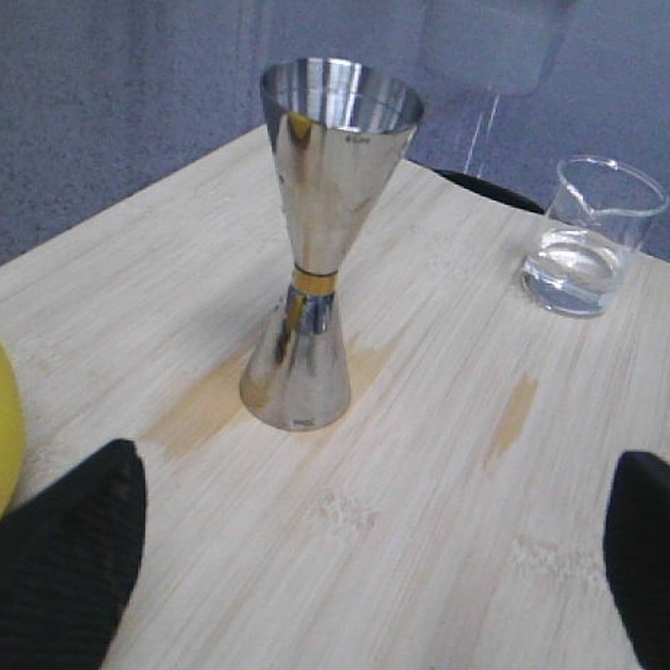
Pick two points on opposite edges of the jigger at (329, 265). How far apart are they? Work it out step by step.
Real size: about 12.2 cm
Opposite edges: (319, 425), (344, 60)
Size in the image = sqrt((344 - 319)^2 + (425 - 60)^2) = 366 px
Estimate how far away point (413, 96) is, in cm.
20.5
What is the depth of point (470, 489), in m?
0.244
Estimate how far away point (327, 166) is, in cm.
18.7
